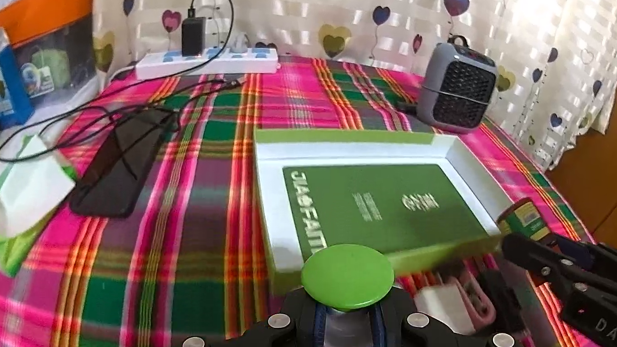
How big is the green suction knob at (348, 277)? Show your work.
Physical size ≈ 3.2 cm
Edges: (301, 277), (394, 277)
Apparent size = 394 - 301 = 93 px
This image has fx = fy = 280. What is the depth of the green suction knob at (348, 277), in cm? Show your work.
Depth = focal length × physical size / apparent size = 280 × 3.2 / 93 = 9.6 cm
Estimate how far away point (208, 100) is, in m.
0.328
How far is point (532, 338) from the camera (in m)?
0.178
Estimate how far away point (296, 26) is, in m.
0.472
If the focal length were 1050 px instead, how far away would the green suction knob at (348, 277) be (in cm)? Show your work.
Depth = focal length × physical size / apparent size = 1050 × 3.2 / 93 = 36.1 cm
